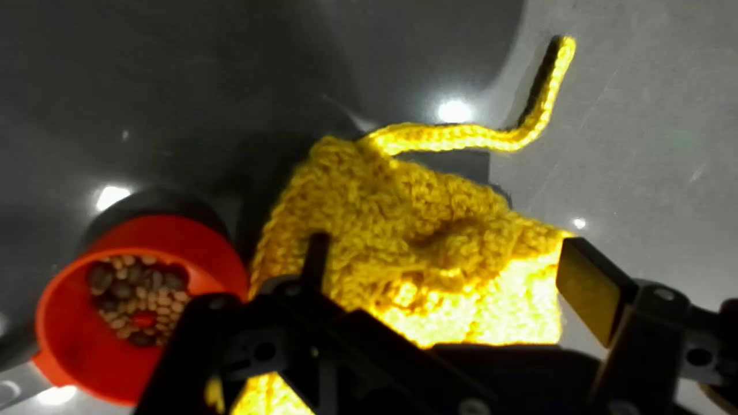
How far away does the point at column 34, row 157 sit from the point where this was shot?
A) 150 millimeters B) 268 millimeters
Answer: A
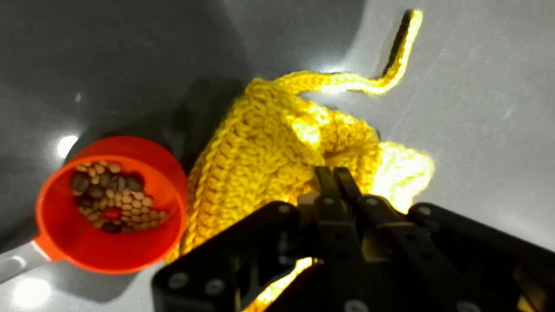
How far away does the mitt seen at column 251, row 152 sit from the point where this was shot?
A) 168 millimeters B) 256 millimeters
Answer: A
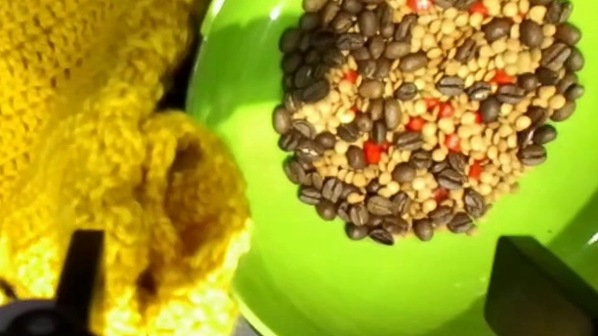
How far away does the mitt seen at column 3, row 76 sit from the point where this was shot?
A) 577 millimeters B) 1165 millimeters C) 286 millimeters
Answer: C
